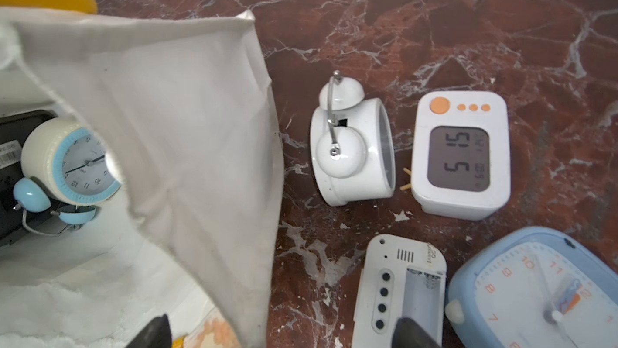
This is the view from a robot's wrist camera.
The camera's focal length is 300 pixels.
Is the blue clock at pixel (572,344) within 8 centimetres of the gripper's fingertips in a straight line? No
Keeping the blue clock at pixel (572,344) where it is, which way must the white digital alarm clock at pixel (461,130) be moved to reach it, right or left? Right
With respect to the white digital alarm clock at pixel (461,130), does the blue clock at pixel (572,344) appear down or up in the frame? Down
